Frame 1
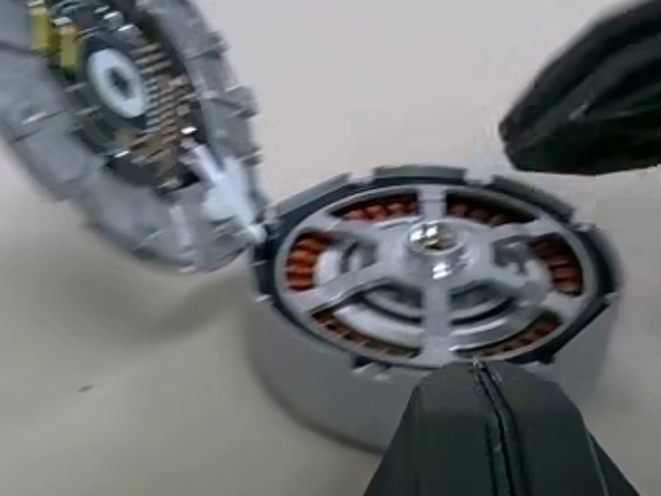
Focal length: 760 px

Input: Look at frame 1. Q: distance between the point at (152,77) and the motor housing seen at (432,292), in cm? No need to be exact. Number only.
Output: 8
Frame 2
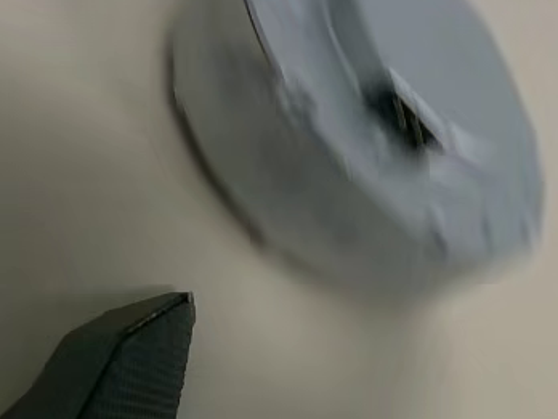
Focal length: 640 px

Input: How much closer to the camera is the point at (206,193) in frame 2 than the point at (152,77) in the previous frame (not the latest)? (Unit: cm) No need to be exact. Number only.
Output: 7
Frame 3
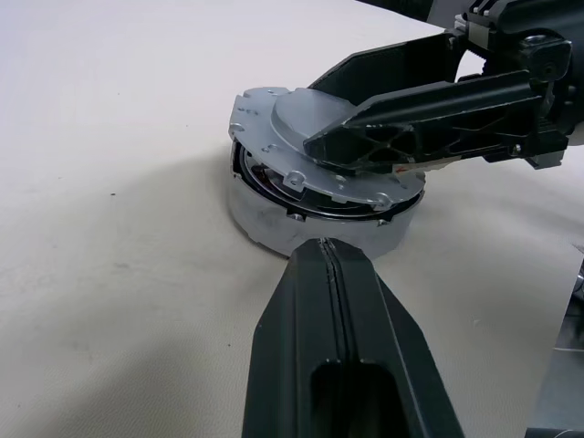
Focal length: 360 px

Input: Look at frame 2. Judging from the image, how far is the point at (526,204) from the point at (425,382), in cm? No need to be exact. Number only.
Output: 5
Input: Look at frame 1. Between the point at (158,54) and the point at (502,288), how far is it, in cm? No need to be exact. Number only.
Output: 10
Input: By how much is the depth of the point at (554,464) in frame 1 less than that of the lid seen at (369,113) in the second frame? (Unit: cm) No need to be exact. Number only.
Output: 4
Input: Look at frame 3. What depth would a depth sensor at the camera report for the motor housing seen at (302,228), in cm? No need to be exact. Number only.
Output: 14
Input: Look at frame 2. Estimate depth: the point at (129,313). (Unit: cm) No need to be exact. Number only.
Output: 8
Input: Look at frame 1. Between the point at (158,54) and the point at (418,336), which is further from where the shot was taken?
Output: point at (158,54)
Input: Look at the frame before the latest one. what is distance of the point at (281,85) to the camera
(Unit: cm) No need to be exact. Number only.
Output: 10
